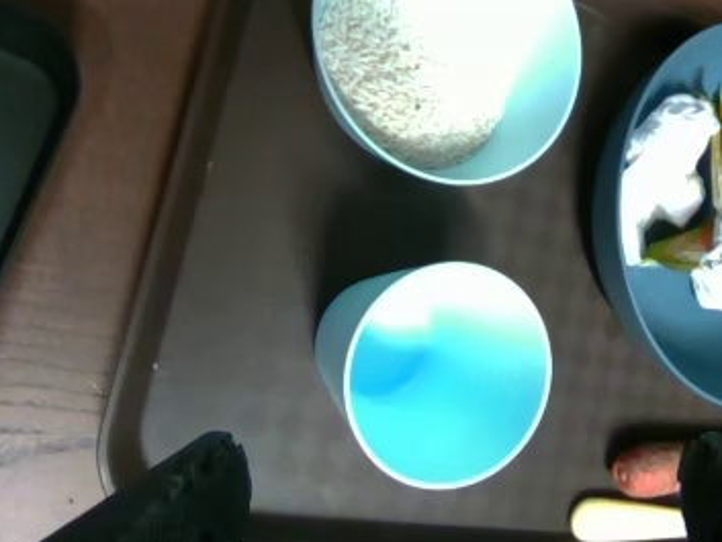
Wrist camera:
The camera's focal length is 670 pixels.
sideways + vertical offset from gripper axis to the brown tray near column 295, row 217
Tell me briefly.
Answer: Shift 7.1 cm to the left and 4.6 cm down.
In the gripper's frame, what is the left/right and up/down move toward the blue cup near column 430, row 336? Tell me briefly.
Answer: Shift 1.4 cm to the left and 10.2 cm down.
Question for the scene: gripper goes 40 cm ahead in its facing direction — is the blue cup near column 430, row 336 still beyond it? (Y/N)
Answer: N.
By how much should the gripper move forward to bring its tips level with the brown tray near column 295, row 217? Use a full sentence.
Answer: The axial distance from the jaws to the brown tray is 18.9 cm.
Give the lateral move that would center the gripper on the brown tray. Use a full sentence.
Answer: The left/right gap between the gripper fingers and the brown tray measures 7.1 cm to the left.
